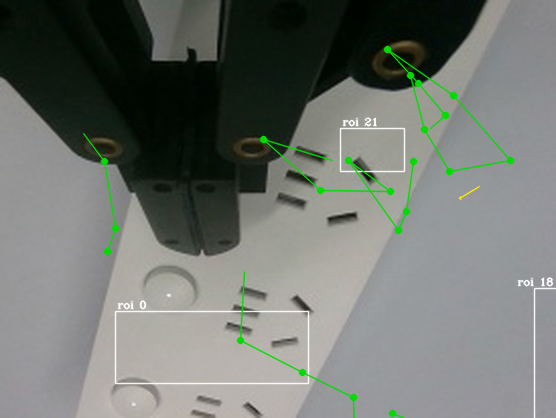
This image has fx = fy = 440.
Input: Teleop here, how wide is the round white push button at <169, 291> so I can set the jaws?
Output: Best guess: 0.6 in.
